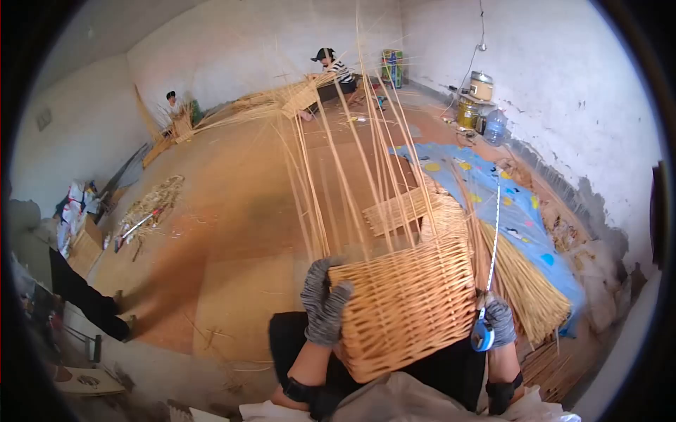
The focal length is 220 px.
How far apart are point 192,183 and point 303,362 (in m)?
2.019

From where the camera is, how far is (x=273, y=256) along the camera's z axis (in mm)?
1113

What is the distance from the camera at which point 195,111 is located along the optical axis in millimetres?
2499

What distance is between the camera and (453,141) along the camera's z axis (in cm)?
174.1

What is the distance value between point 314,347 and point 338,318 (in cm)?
6.5

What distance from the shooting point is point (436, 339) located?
290 millimetres

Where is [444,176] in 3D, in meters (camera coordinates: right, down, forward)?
(0.692, -0.264, 1.249)

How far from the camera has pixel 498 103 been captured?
1.402 m

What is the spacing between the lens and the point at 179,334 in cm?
76.5

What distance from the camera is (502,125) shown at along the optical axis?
145.2cm

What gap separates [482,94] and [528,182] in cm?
97.3

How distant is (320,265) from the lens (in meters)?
0.306

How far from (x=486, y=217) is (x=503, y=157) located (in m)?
0.893

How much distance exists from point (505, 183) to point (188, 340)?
2120 millimetres

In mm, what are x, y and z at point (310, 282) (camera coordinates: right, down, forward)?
(-36, 92, 297)

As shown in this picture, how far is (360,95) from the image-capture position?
7.234 ft

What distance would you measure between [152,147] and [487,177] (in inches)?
182.59

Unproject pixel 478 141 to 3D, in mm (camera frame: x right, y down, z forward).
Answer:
(1369, -728, 1661)

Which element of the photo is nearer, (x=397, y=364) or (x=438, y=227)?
(x=397, y=364)
